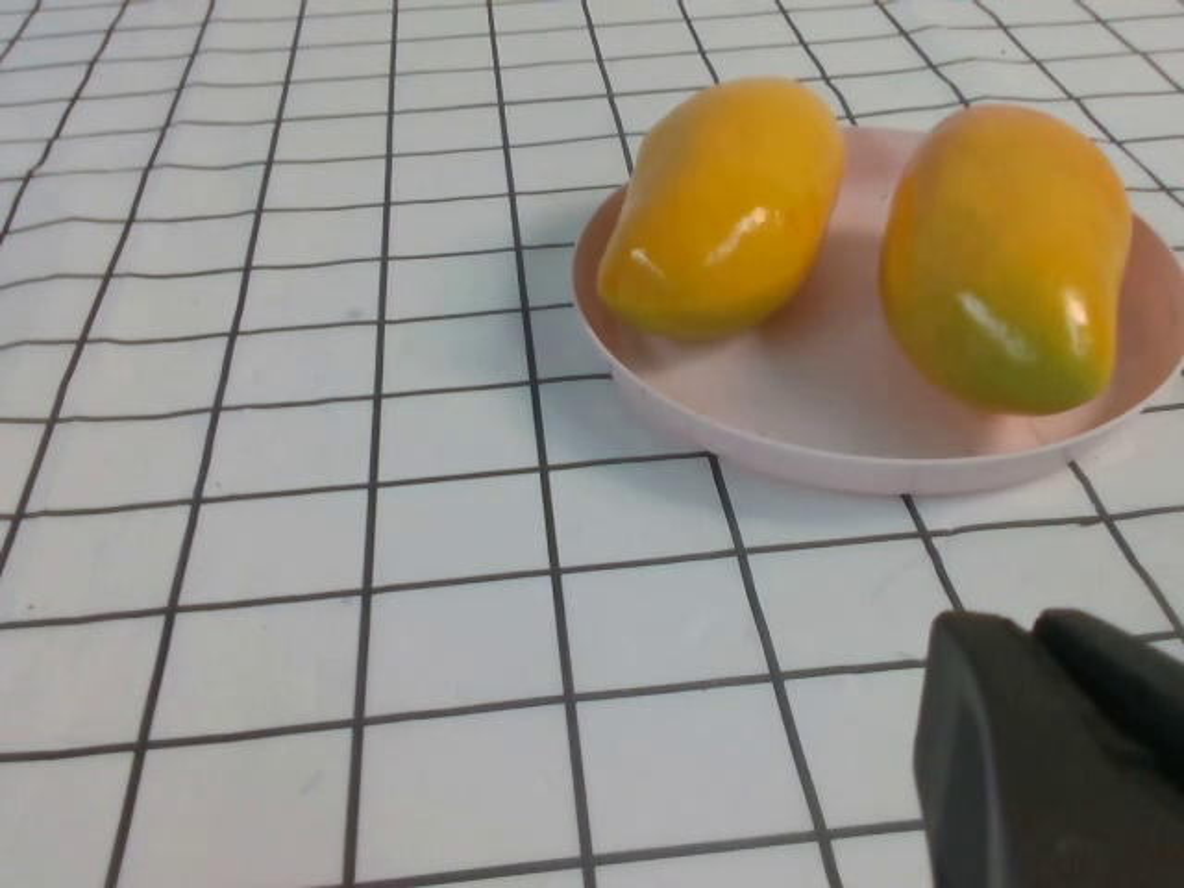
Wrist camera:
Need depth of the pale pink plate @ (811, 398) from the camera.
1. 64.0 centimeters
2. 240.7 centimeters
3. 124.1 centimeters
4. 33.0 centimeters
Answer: 4
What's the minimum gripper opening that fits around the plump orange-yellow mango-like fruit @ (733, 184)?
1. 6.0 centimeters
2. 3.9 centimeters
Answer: 1
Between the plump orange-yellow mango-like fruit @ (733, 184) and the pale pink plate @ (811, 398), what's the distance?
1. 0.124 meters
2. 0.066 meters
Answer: 2
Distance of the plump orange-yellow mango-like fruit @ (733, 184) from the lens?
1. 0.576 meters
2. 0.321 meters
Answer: 2
